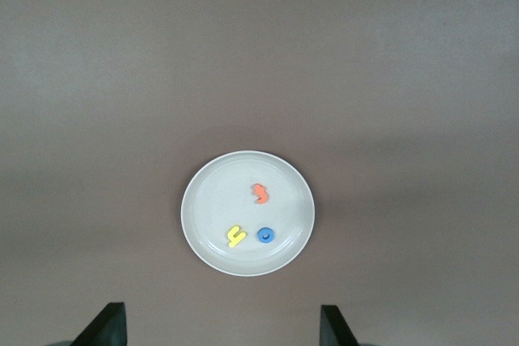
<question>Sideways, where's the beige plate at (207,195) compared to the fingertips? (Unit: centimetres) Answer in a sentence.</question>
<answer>The side-to-side move that centers the gripper on the beige plate at (207,195) is 4.6 centimetres to the left.</answer>
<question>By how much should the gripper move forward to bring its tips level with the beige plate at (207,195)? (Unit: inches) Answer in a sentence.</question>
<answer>To be level with the beige plate at (207,195), the gripper must still advance 13.4 inches.</answer>
